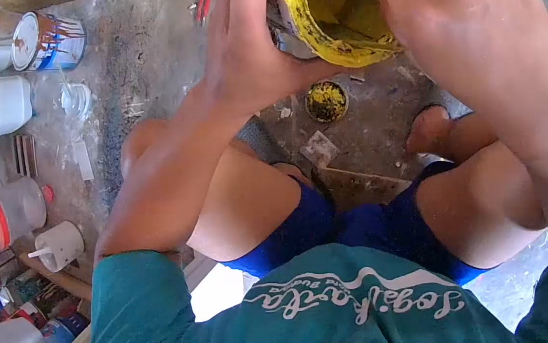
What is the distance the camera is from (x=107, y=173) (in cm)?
54.2

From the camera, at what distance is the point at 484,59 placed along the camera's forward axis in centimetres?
11.2

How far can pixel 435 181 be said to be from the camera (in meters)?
0.40

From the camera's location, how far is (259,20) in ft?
0.55

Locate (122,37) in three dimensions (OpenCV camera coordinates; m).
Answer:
(-0.313, -0.260, 0.507)

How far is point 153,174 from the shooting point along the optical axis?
11.51 inches

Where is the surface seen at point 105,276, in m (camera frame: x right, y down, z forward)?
(-0.185, 0.114, 0.274)

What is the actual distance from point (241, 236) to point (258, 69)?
0.934 feet

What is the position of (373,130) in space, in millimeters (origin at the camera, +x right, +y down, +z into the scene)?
(239, -99, 692)

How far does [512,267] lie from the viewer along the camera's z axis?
0.69 m

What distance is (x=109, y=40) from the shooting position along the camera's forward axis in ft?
1.54

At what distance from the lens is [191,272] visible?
26.55 inches

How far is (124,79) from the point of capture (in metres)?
0.54
